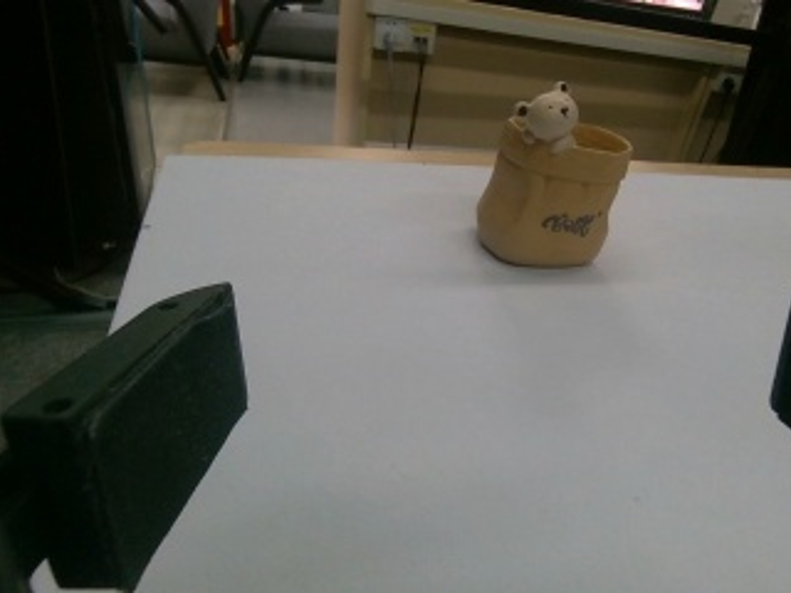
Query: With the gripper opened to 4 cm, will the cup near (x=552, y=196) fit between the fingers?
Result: nope
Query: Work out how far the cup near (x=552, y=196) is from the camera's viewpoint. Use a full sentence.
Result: The image puts the cup near (x=552, y=196) at a depth of 31.0 cm.
